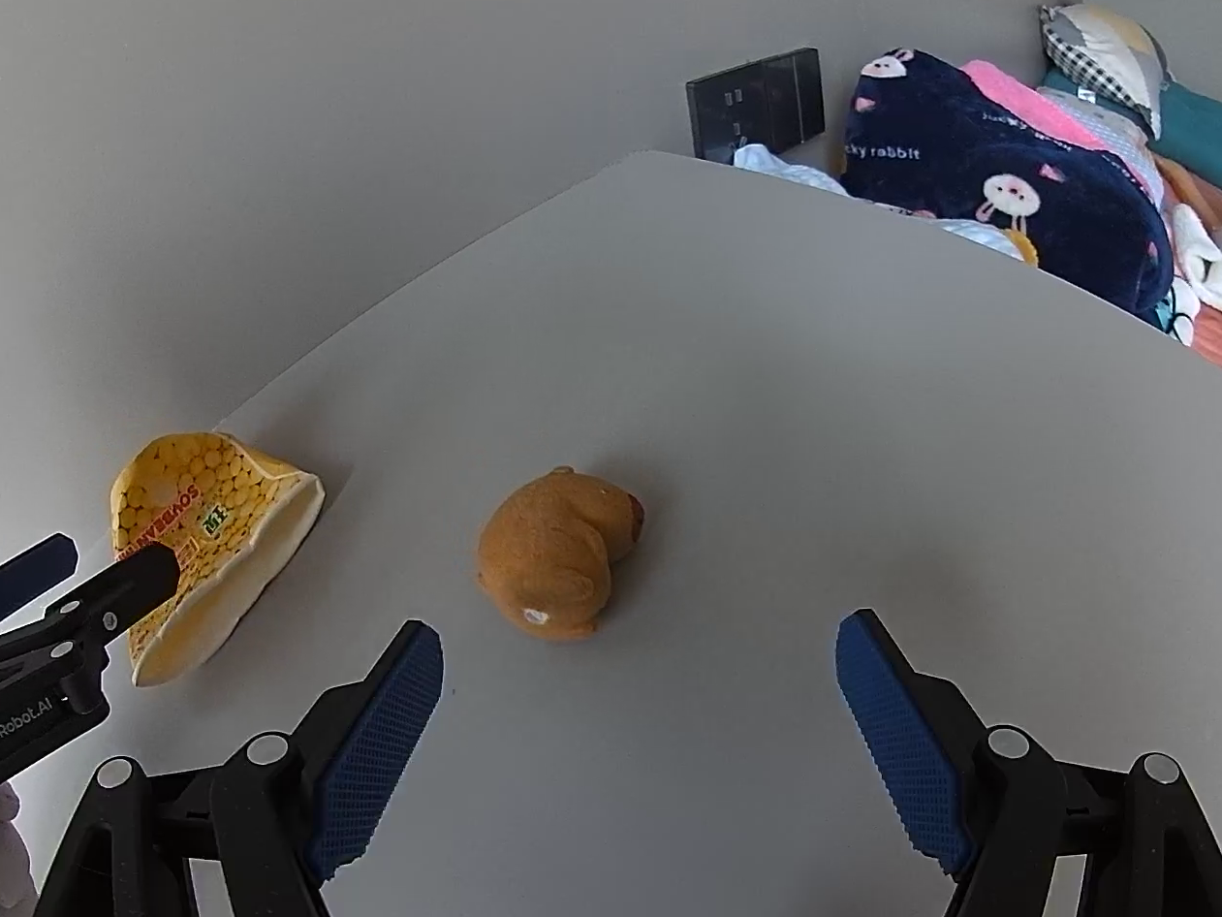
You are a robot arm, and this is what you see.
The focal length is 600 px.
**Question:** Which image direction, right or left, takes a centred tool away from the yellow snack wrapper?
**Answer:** Right

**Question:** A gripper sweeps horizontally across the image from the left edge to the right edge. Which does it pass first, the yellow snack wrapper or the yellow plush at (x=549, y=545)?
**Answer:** The yellow snack wrapper

